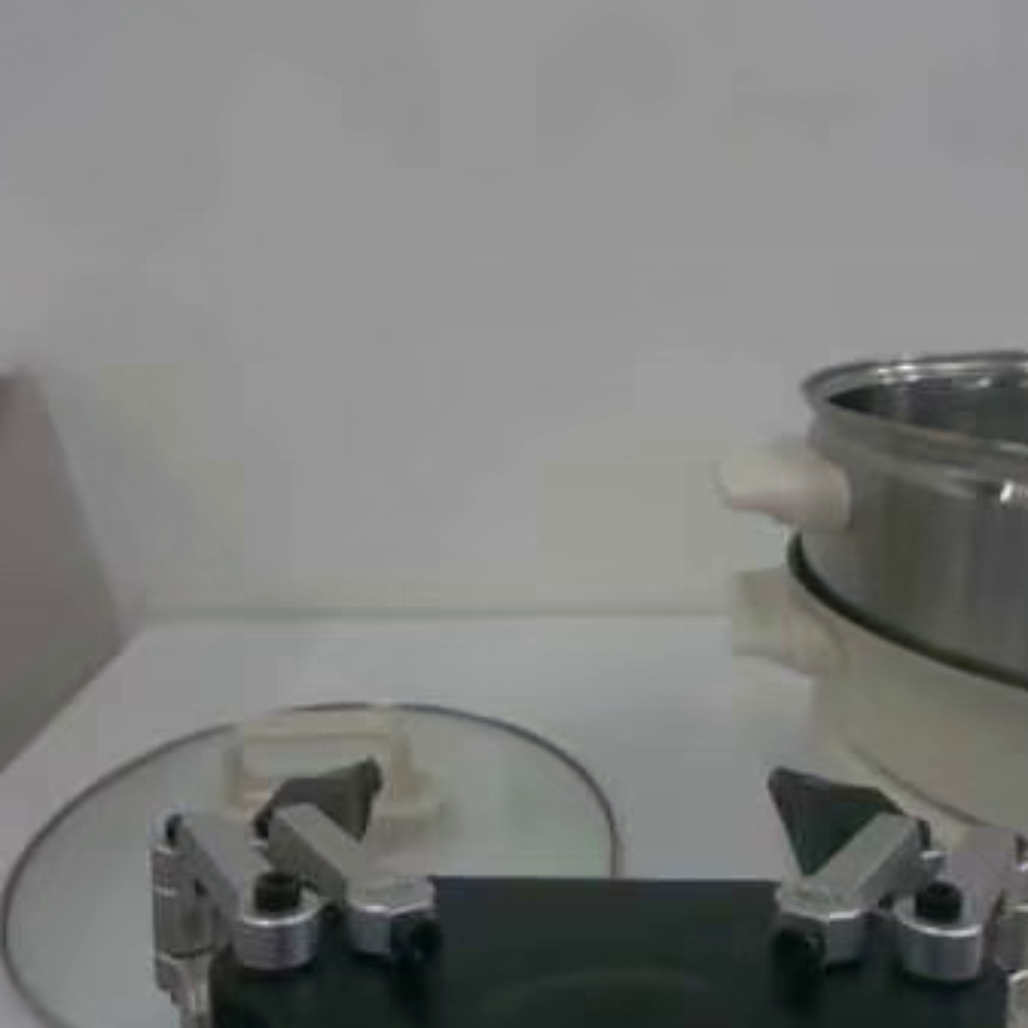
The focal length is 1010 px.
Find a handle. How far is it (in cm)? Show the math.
Pixel: (776, 480)
Opposite edges: (715, 483), (846, 483)
Apparent size = 846 − 715 = 131 px
Real size ≈ 4.6 cm
Distance = focal length × real size / apparent size = 1010 × 4.6 / 131 = 35.5 cm
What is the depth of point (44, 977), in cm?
41.2
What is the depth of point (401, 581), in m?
0.767
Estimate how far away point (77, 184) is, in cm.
68.4
